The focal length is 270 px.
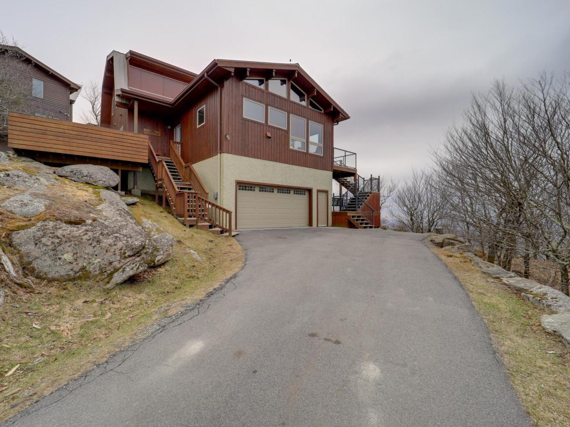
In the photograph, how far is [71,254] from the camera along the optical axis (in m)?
4.12

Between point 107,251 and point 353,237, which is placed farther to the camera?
point 353,237

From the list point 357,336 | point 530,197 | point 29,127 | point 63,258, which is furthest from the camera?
point 29,127

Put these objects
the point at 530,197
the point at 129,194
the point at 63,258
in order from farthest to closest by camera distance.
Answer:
the point at 129,194 > the point at 530,197 > the point at 63,258

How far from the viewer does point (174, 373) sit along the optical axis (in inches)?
94.9

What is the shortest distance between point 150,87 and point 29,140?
8297 mm

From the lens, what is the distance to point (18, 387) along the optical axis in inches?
89.2

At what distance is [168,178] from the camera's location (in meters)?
10.0

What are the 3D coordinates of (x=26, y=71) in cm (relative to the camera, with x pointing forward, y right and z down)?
(1460, -1451, -796)

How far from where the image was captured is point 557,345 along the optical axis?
3012 millimetres

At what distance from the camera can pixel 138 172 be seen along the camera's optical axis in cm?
1259

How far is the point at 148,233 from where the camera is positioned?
18.9 feet

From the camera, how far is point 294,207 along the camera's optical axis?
13.2 metres

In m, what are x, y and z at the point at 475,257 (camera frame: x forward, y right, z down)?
(7.18, 5.04, 1.17)

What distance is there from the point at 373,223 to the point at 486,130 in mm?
9674

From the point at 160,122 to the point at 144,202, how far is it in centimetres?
682

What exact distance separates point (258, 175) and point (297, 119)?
3.96 metres

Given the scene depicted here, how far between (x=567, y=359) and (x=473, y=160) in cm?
597

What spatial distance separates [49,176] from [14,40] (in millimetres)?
14042

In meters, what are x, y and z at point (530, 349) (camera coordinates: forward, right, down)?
(2.93, 2.64, 1.47)

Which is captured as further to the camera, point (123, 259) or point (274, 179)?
point (274, 179)

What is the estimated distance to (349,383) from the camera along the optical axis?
229cm

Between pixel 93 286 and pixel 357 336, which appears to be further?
pixel 93 286
